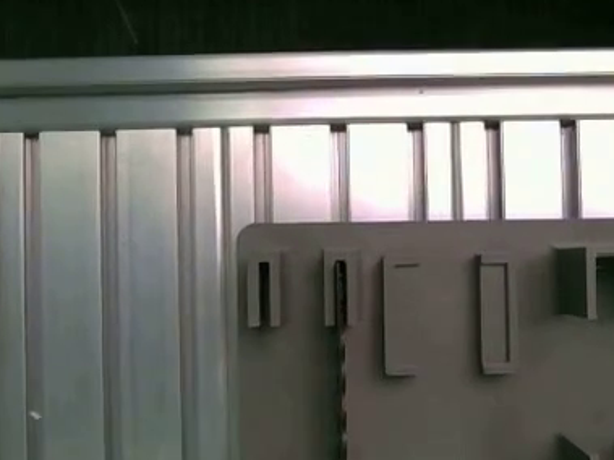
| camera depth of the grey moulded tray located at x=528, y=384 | 12 inches |
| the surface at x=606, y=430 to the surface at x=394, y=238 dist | 6 inches |
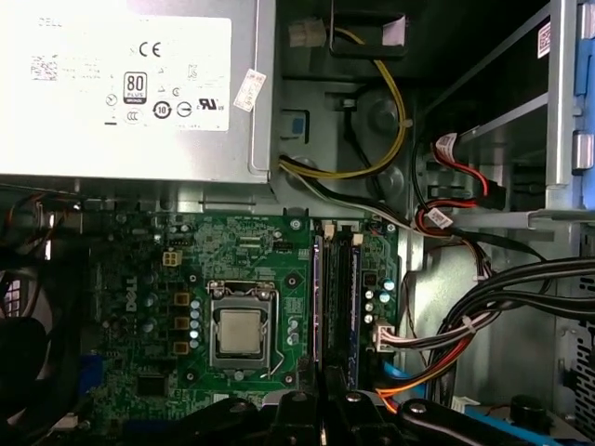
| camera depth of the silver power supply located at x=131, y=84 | 5 inches |
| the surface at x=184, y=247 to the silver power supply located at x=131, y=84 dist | 6 inches |
